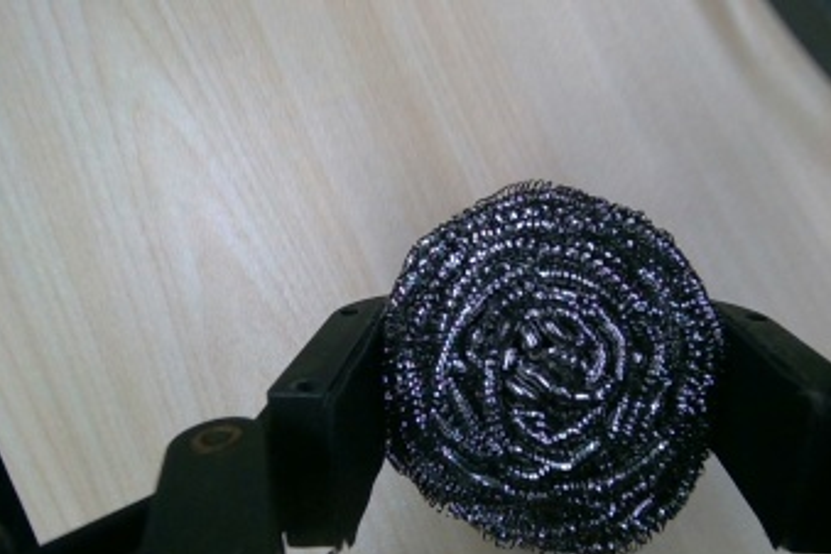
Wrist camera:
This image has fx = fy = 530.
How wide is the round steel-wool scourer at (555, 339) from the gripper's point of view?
0.050 m
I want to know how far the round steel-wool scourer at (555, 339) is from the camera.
0.079 m
